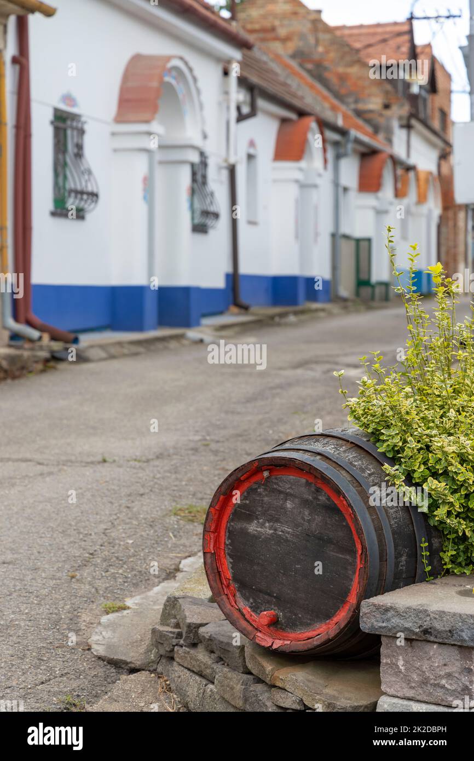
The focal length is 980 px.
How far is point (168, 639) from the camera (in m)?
3.80
